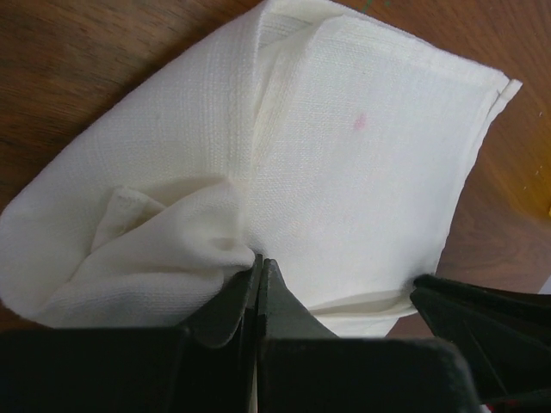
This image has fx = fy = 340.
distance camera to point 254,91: 0.112 m
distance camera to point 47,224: 0.091 m
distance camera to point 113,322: 0.094 m
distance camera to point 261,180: 0.131 m
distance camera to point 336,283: 0.195 m
